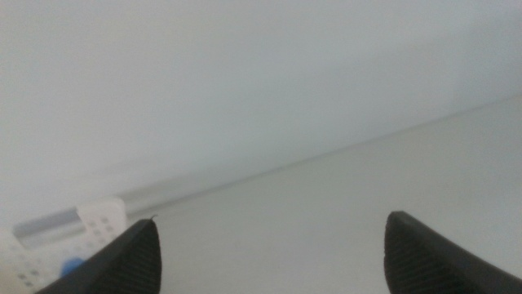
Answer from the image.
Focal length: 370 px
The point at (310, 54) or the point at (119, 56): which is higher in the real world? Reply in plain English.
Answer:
The point at (119, 56) is higher.
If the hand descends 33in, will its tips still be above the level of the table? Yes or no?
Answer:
No.
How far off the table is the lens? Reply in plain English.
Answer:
It's 18.0in up.
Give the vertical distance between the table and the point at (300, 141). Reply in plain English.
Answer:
It's 2.0in up.
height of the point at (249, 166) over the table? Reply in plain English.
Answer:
Its height is 1.3in.
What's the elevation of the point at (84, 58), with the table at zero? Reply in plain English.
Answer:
Its height is 11.0in.
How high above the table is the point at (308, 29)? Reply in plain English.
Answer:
Its height is 9.6in.
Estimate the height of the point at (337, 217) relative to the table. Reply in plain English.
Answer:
Its height is 0.0in.
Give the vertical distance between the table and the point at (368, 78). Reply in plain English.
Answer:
Its height is 5.5in.
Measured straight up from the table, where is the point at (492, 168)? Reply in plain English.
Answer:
It's 0.0in up.
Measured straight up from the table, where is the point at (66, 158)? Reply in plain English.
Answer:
Its height is 5.9in.
